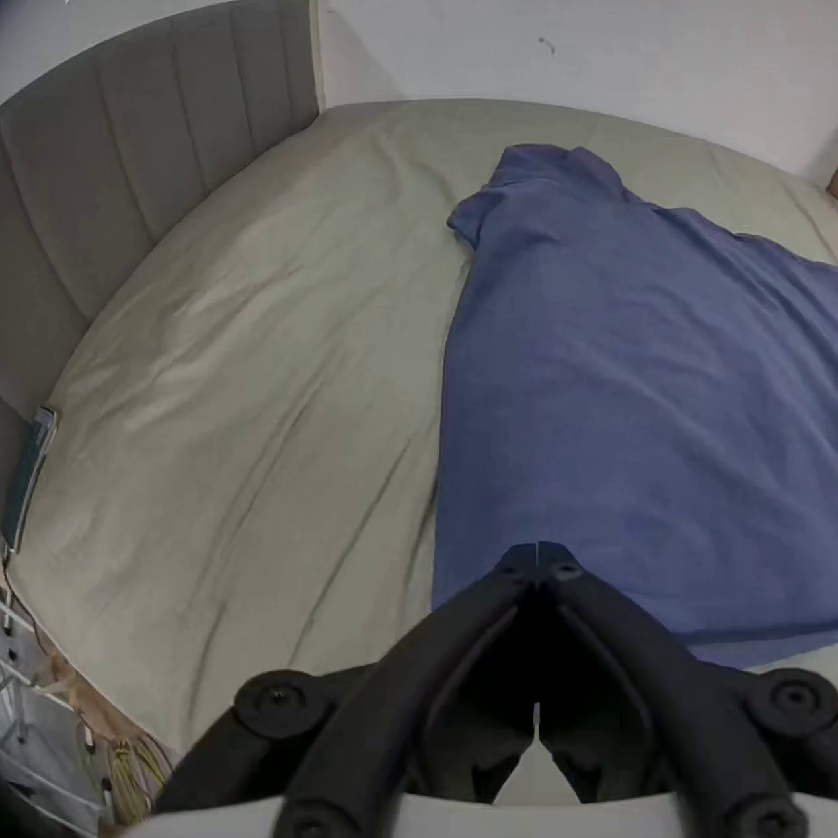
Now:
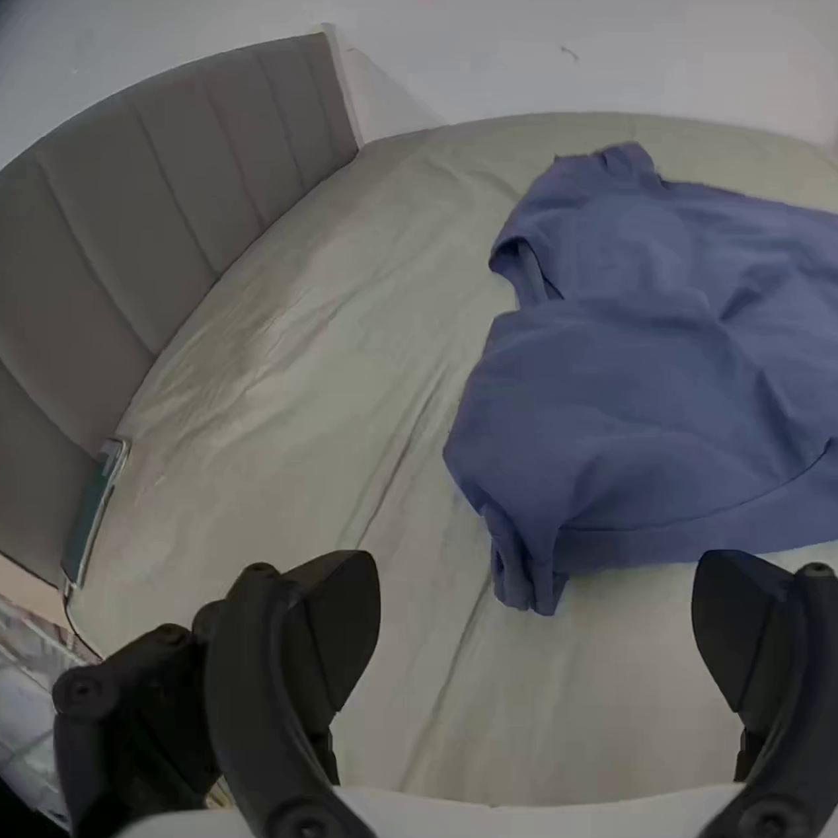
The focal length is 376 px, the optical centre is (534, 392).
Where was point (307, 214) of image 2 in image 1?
[249, 184]
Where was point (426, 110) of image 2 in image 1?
[393, 82]
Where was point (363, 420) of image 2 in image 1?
[248, 421]
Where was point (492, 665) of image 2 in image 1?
[326, 657]
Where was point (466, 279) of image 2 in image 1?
[368, 283]
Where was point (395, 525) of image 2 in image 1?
[261, 524]
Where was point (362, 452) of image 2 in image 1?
[243, 452]
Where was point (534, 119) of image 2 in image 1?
[498, 106]
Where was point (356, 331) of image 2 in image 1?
[258, 327]
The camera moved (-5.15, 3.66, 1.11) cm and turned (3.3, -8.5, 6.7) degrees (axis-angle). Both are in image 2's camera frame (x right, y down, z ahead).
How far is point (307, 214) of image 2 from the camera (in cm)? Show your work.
Same point in image 1: (249, 184)
Lens distortion: too large to triangulate
Estimated depth ≈ 50.4 cm
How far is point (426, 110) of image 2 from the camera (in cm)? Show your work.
Same point in image 1: (393, 82)
Lens distortion: too large to triangulate
Estimated depth ≈ 78.0 cm
